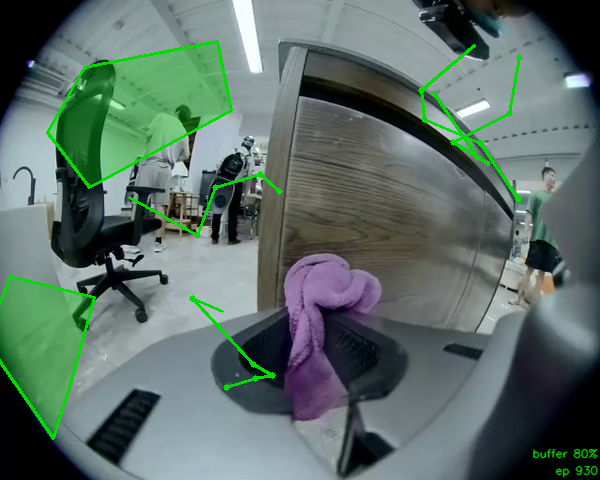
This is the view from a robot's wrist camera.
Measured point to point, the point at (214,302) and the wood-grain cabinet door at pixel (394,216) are 92.1 cm apart.
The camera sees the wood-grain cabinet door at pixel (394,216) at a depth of 12.5 cm.
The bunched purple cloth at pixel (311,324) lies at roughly 9.2 cm from the camera.
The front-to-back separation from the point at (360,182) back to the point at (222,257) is 128.4 cm.
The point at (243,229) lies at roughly 256.9 cm from the camera.
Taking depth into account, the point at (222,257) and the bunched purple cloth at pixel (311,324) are 157.3 cm apart.
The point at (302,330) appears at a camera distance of 9.2 cm.
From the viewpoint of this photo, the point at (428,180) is 12.2 cm away.
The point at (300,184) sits 11.0 cm from the camera.
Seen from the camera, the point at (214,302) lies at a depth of 70.3 cm.
